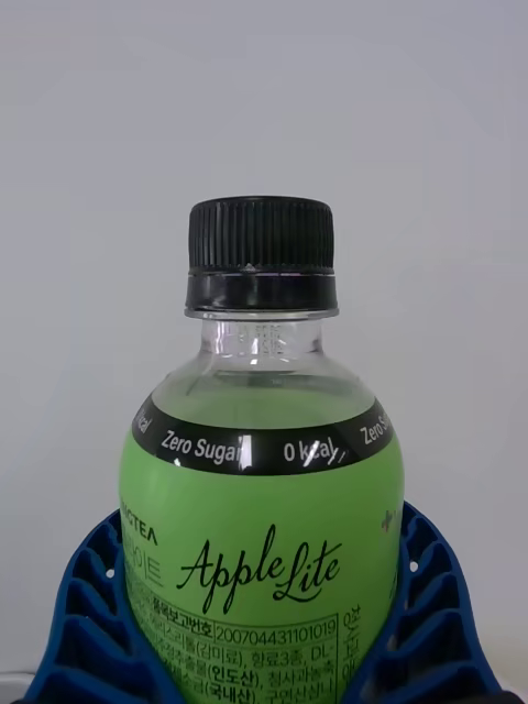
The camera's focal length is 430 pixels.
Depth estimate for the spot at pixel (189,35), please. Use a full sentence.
In this image, the depth of the spot at pixel (189,35) is roughly 28.0 centimetres.
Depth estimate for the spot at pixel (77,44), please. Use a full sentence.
In this image, the depth of the spot at pixel (77,44) is roughly 28.6 centimetres.
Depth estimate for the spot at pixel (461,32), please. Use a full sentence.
In this image, the depth of the spot at pixel (461,32) is roughly 26.8 centimetres.
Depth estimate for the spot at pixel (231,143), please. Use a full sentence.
In this image, the depth of the spot at pixel (231,143) is roughly 27.8 centimetres.
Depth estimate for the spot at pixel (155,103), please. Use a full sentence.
In this image, the depth of the spot at pixel (155,103) is roughly 28.2 centimetres.
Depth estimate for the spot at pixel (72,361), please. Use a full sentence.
In this image, the depth of the spot at pixel (72,361) is roughly 28.8 centimetres.
